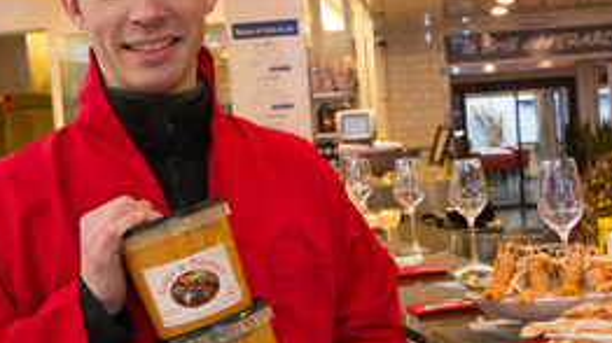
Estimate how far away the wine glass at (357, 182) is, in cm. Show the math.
Endpoints: (351, 157), (364, 212)
True size ~ 21.1 cm
Apparent size = sqrt((364 - 351)**2 + (212 - 157)**2) = 57 px
Focal length ~ 1120 px
Distance = focal length * true size / apparent size = 1120 * 21.1 / 57 = 414.6 cm
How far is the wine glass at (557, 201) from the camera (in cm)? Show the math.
Endpoints: (556, 157), (563, 246)
True size ~ 19.1 cm
Apparent size = sqrt((563 - 556)**2 + (246 - 157)**2) = 89 px
Distance = focal length * true size / apparent size = 1120 * 19.1 / 89 = 240.4 cm
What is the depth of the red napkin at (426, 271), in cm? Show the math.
Endpoints: (398, 272), (447, 269)
True size ~ 15.0 cm
Apparent size = sqrt((447 - 398)**2 + (272 - 269)**2) = 49 px
Distance = focal length * true size / apparent size = 1120 * 15.0 / 49 = 342.9 cm
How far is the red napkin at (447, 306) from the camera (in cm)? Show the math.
Endpoints: (408, 312), (477, 303)
True size ~ 16.0 cm
Apparent size = sqrt((477 - 408)**2 + (312 - 303)**2) = 70 px
Distance = focal length * true size / apparent size = 1120 * 16.0 / 70 = 256.0 cm
